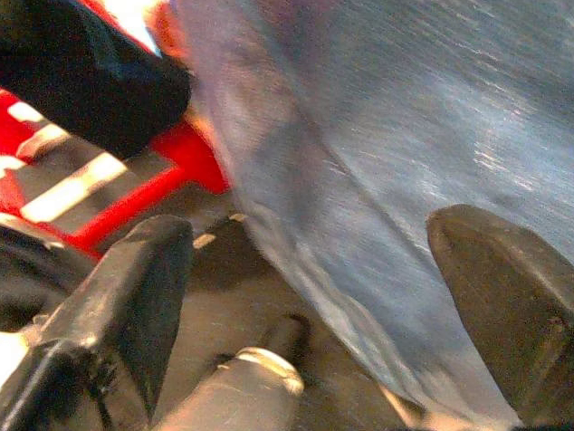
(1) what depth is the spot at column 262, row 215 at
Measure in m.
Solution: 0.343 meters.
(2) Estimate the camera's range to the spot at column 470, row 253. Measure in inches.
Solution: 3.3 inches.
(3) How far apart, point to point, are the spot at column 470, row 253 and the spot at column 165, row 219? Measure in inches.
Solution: 2.9 inches.
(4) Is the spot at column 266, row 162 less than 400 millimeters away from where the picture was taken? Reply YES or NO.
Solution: YES.
